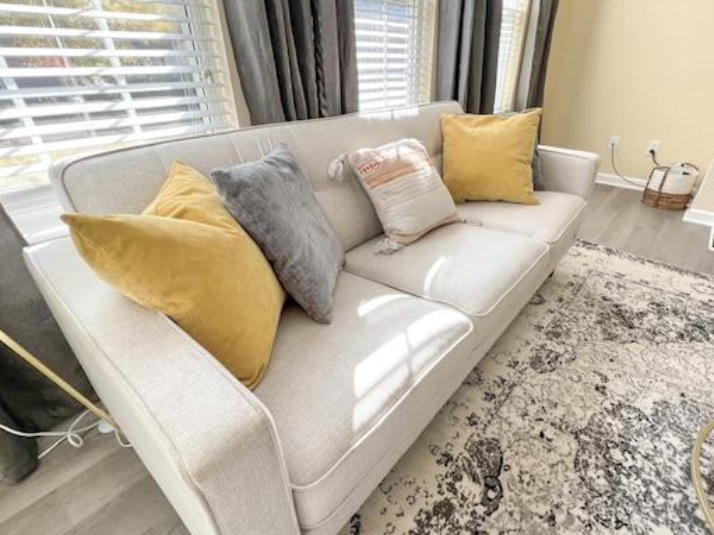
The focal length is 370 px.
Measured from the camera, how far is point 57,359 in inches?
48.8

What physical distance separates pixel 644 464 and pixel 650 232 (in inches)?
79.6

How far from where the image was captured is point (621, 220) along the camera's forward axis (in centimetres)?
265

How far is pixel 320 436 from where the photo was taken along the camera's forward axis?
0.72 metres

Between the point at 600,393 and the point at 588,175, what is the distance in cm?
109

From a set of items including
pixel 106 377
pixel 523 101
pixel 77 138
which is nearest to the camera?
pixel 106 377

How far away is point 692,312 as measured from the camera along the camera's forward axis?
5.52 ft

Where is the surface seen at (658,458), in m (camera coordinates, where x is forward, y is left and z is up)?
(1.07, -0.92, -0.58)

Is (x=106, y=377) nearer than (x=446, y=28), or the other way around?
(x=106, y=377)

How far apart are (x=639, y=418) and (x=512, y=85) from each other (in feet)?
9.89

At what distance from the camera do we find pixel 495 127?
1.74 metres

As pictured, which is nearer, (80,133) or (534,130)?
(80,133)

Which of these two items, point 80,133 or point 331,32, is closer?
point 80,133

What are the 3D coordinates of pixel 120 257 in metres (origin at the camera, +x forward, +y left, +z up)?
(0.66, 0.40, 0.02)

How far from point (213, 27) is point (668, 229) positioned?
3.00m

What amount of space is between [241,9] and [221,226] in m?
0.87

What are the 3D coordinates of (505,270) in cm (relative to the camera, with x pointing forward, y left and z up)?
(124, -51, -1)

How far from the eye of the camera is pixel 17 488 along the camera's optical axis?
115cm

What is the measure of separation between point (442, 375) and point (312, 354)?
1.13 feet

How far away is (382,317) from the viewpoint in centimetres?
103

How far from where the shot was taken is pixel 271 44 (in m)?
1.36

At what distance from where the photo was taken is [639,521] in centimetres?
93

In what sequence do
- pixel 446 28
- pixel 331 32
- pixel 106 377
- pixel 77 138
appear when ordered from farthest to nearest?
pixel 446 28 → pixel 331 32 → pixel 77 138 → pixel 106 377
